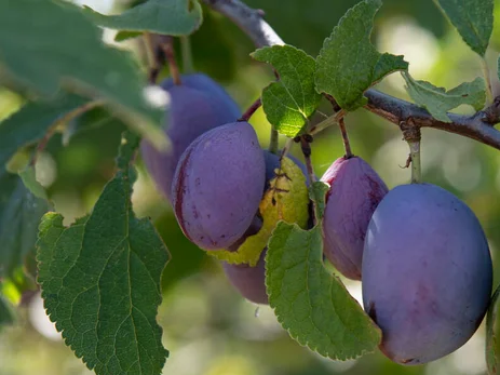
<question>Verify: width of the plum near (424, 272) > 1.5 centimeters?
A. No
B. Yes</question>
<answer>B</answer>
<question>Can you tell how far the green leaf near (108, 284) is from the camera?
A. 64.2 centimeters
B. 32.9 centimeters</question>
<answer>B</answer>
